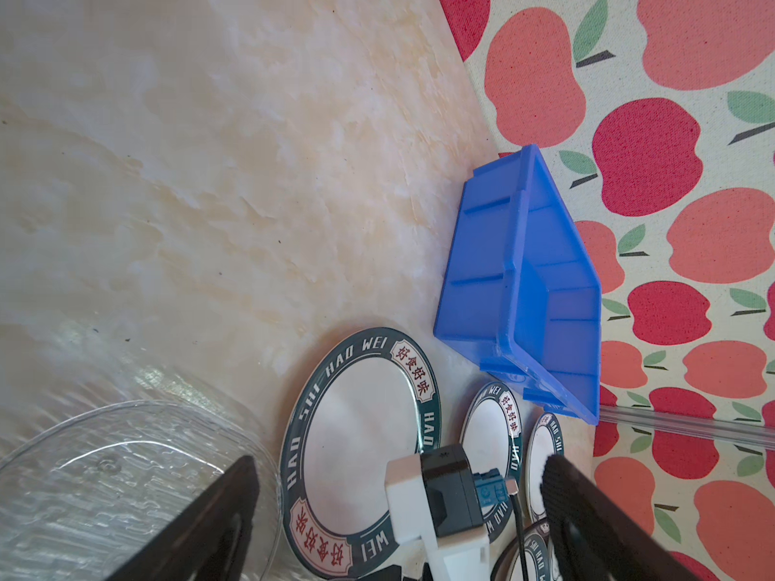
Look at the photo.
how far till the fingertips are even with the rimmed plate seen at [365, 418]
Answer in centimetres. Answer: approx. 14.2 cm
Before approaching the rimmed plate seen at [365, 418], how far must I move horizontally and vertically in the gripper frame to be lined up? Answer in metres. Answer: 0.030 m to the left, 0.136 m down
